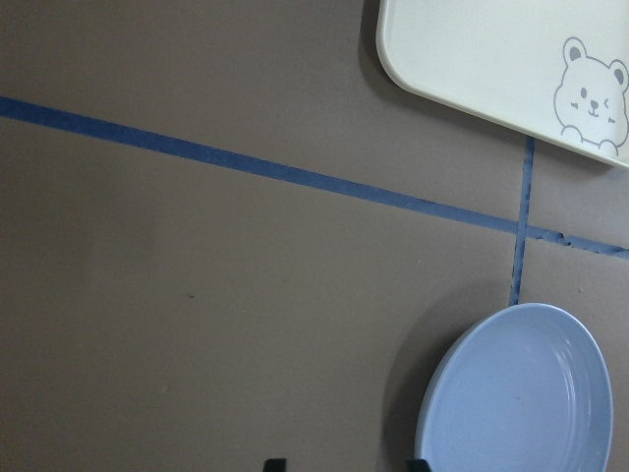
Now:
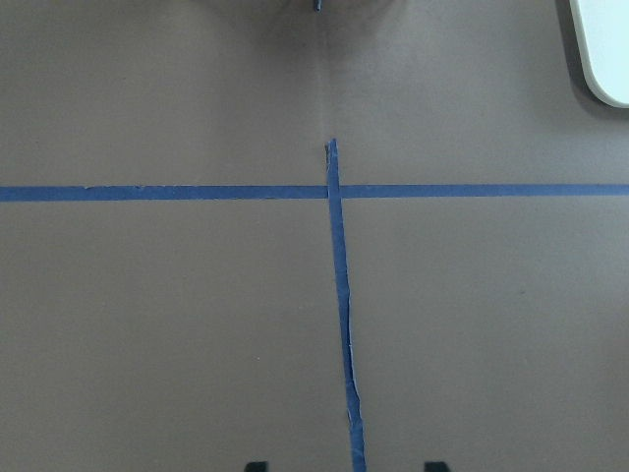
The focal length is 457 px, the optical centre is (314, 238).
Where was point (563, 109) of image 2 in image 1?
[329, 71]
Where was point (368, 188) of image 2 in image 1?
out of view
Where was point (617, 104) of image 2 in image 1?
[404, 86]
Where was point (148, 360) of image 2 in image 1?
out of view
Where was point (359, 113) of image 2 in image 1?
out of view
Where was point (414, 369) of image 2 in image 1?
out of view
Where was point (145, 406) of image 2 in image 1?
out of view
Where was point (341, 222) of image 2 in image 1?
out of view
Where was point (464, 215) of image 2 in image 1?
[123, 173]
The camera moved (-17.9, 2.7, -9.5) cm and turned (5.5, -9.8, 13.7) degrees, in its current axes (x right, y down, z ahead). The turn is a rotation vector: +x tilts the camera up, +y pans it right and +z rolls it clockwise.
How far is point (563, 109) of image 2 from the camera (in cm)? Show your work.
Match in image 1: (329, 71)
Lens distortion: small
With the camera's turn undone = (329, 71) rotated by (-5.5, 9.8, -13.7) degrees = (372, 109)
Shift in x = 372 − 563 = -191 px
Pixels from centre = 372 − 314 = 58 px
Depth = (focal length × move right − pixels from centre × move ahead) / shift = (457 × (-17.9) − 58 × (-9.5)) / (-191) = (-8180.3 − (-551)) / (-191) = -7629.3 / (-191) = 39.9 cm
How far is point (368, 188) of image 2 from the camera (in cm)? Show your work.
Match in image 1: out of view, so can't triangulate
Estimated depth ≈ 34.1 cm
